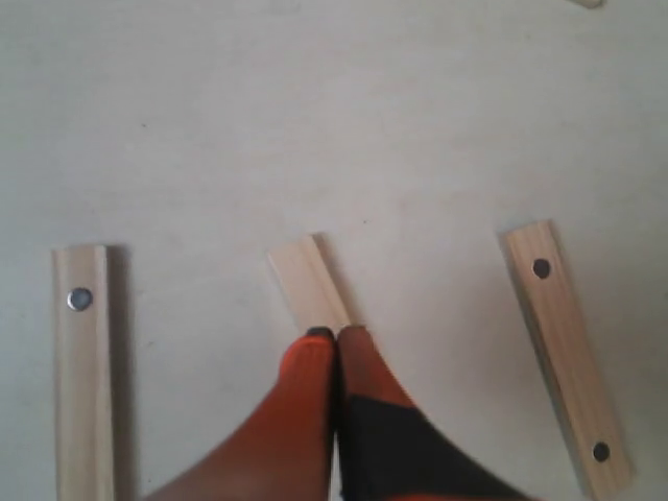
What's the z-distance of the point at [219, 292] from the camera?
about 182mm
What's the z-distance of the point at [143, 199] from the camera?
about 180mm
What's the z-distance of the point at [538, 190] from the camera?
about 207mm
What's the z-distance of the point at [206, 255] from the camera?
about 182mm
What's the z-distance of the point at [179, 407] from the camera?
about 176mm
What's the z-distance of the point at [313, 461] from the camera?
about 67mm
